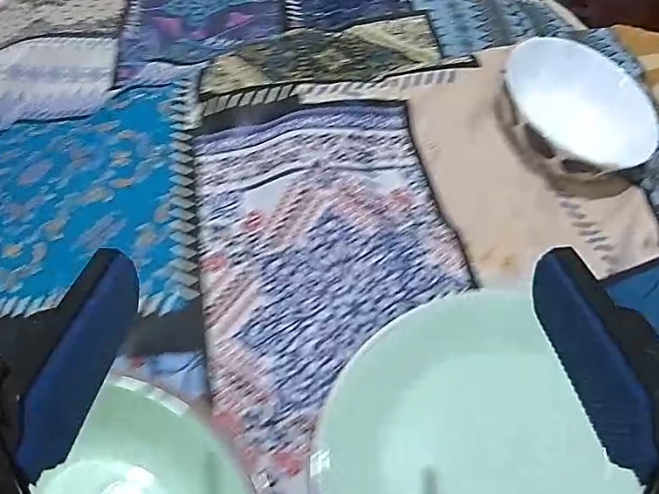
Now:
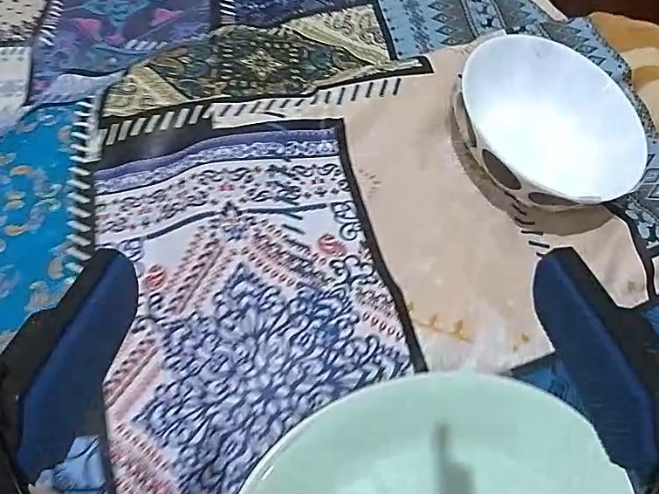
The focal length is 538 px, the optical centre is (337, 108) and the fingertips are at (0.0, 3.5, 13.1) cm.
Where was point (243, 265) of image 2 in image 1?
[331, 209]
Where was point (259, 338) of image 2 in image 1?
[346, 264]
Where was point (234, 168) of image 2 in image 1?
[320, 134]
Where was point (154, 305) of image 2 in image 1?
[251, 243]
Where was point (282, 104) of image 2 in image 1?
[357, 86]
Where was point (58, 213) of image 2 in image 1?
[161, 170]
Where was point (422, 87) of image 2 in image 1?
[471, 78]
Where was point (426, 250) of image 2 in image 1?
[479, 202]
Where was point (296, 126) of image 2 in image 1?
[370, 104]
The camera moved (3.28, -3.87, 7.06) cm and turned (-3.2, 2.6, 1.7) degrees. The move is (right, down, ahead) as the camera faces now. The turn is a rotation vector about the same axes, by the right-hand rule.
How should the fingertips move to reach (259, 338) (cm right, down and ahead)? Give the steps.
In image 1: (346, 264)
Lens distortion: too large to triangulate
Depth ≈ 25.1 cm
Right of the camera ≈ -3.9 cm
Down from the camera ≈ 11.6 cm
From the fingertips = (right, down, depth) - fingertips = (-3.9, 11.6, 25.1) - (0.0, 3.5, 13.1) = (-3.9, 8.1, 12.0) cm
Would closing now pinch that exact spot? no
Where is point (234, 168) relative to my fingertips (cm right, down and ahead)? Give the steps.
In image 1: (320, 134)
Lens distortion: small
Without the rotation = (320, 134) rotated by (3.2, -2.6, -1.7) degrees = (296, 105)
Disparity in y = 105 - 168 = -63 px
Pixels from centre = 105 - 108 = -3 px
Depth = (focal length * move down - pixels from centre * move ahead) / disparity = (538 * (-3.87) - (-3) * 7.06) / (-63) = (-2082.06 - (-21.18)) / (-63) = -2060.88 / (-63) = 32.7 cm
Right of the camera = (x - centre x) * depth / focal length = (234 - 337) * 32.7 / 538 = -6.3 cm
Down from the camera = (y - centre y) * depth / focal length = (168 - 108) * 32.7 / 538 = 3.6 cm
From the fingertips = (right, down, depth) - fingertips = (-6.3, 3.6, 32.7) - (0.0, 3.5, 13.1) = (-6.3, 0.1, 19.6) cm
Would closing now pinch that exact spot? no
